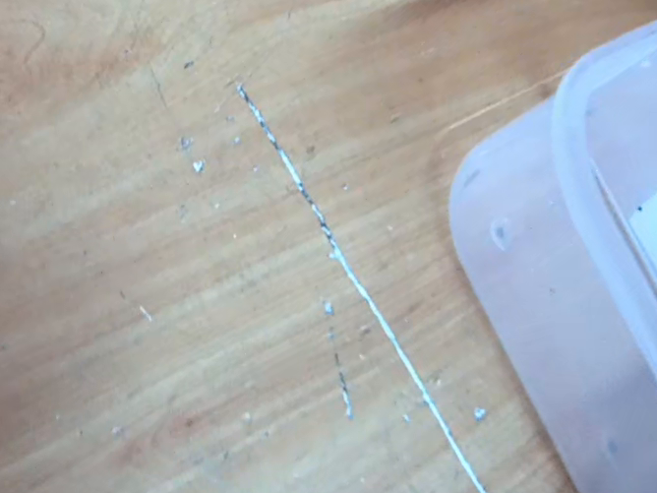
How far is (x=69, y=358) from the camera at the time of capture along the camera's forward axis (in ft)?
0.494

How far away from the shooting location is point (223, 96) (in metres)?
0.197

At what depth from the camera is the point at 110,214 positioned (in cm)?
16.6

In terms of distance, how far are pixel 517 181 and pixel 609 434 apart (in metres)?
0.073

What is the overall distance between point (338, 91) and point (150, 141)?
0.231 ft

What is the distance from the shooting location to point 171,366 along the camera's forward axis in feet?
0.540

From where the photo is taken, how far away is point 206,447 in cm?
16.4

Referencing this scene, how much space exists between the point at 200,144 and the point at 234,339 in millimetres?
54

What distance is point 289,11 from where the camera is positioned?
0.725 ft

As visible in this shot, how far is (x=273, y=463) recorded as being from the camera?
0.173 metres

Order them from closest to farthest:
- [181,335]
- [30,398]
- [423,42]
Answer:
1. [30,398]
2. [181,335]
3. [423,42]

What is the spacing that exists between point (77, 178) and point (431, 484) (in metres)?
0.128

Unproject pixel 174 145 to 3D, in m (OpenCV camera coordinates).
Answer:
(-0.044, -0.027, 0.183)

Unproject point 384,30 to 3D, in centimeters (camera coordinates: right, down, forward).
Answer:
(1.7, -7.0, 24.2)

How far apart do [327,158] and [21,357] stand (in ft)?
0.360

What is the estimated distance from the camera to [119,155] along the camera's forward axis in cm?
17.2

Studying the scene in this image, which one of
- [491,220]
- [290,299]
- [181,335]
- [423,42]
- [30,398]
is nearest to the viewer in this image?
[30,398]

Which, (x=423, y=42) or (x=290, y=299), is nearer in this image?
(x=290, y=299)

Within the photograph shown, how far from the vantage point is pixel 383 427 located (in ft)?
0.643

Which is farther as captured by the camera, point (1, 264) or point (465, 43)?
point (465, 43)

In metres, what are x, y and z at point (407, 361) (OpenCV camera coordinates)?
(0.021, 0.032, 0.208)

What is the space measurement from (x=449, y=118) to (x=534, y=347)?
7.9 centimetres

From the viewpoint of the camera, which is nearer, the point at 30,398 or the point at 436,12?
the point at 30,398
